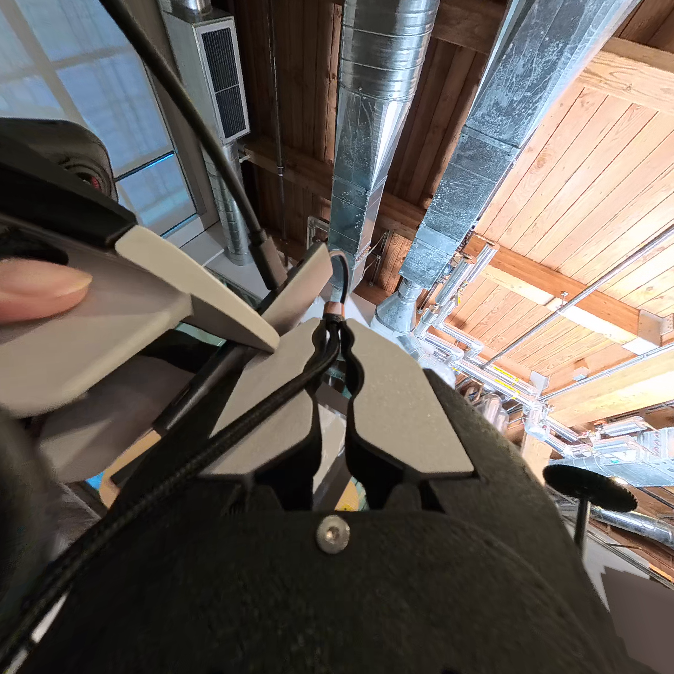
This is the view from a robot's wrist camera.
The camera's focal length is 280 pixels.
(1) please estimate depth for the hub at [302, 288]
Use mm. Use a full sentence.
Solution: From the lens, the hub at [302, 288] is about 139mm away.
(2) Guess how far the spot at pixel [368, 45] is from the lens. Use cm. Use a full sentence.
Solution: From the lens, the spot at pixel [368, 45] is about 138.6cm away.
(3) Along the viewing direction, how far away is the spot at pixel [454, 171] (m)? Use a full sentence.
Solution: The spot at pixel [454, 171] is at a depth of 1.682m.
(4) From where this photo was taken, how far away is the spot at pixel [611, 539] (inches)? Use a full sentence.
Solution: The z-distance from the camera to the spot at pixel [611, 539] is 147.5in.
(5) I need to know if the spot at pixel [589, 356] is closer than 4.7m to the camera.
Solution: yes
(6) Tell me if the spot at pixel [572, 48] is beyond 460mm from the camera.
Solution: yes
